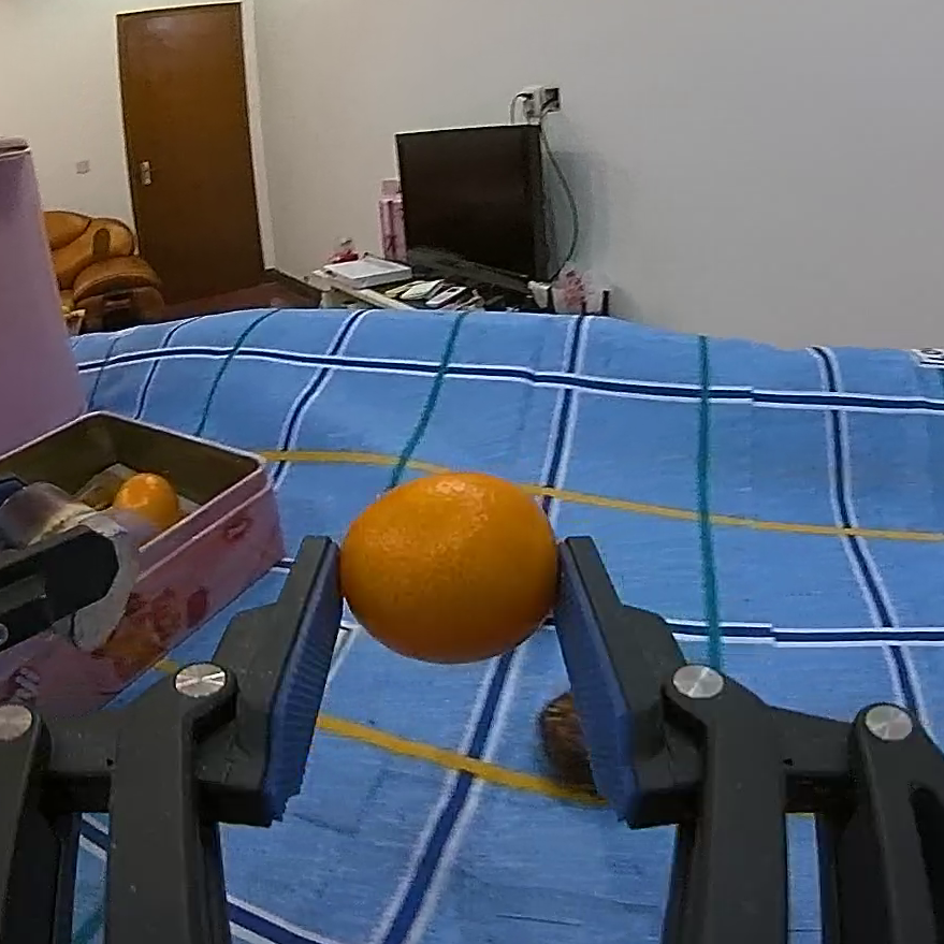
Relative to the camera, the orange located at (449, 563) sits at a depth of 105 mm.
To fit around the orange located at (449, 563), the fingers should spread 38 mm.
